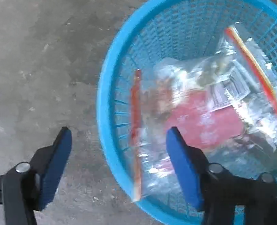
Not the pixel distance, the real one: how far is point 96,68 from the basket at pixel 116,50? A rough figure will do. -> 10 inches
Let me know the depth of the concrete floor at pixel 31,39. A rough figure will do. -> 16 inches
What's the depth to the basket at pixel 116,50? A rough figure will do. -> 6 inches
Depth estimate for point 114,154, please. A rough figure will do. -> 6 inches
